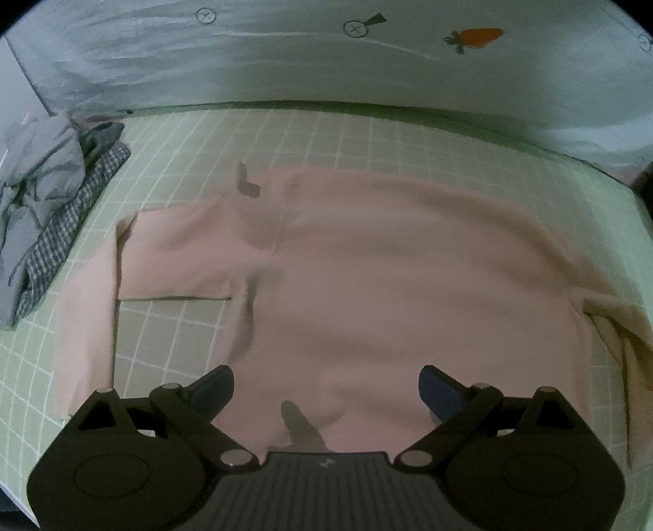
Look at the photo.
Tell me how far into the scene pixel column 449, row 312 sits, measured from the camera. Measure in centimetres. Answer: 24.4 cm
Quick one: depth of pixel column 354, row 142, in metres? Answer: 0.348 m
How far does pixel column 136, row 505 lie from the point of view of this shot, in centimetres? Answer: 3.8 cm
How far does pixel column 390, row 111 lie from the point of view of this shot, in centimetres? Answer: 39.1 cm
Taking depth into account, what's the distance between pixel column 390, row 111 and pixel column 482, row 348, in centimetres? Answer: 35.3 cm
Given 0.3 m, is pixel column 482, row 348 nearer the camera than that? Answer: Yes
